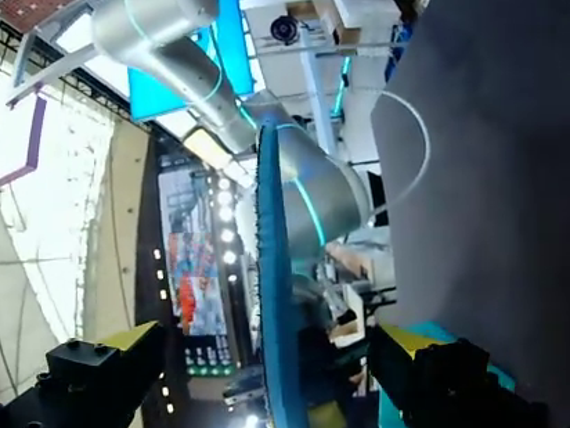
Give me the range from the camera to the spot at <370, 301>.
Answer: 2.178 m.
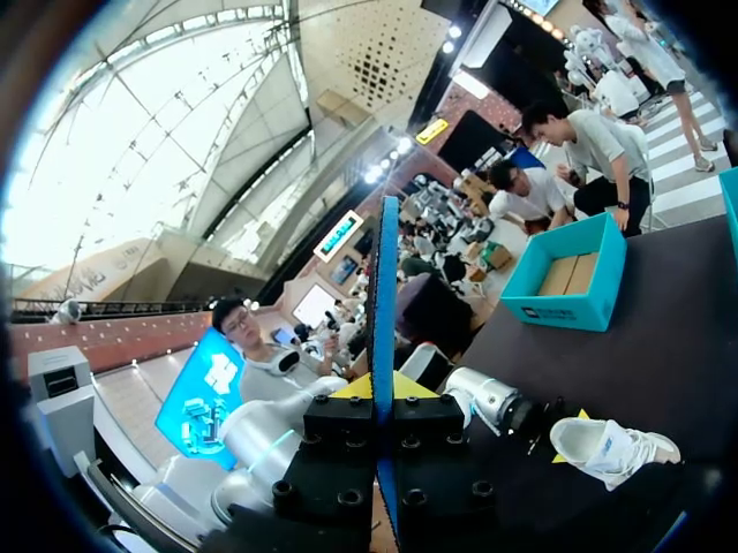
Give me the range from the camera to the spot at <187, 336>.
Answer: 2.951 m.
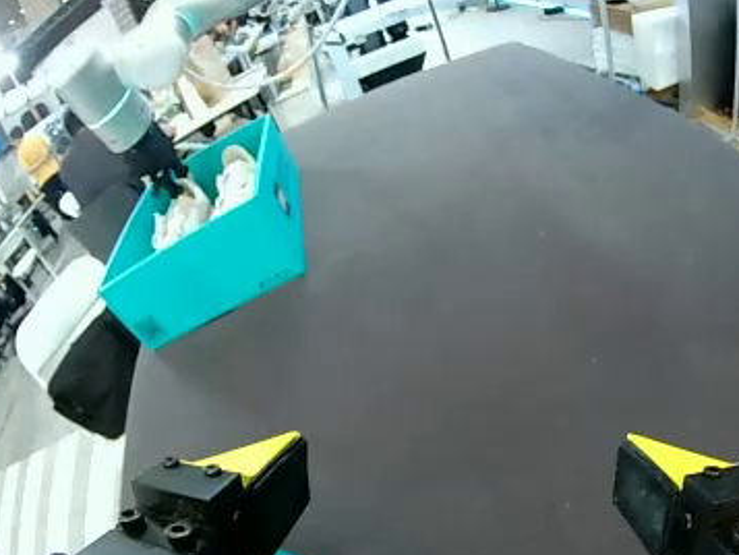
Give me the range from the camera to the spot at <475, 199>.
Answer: 0.586 m.
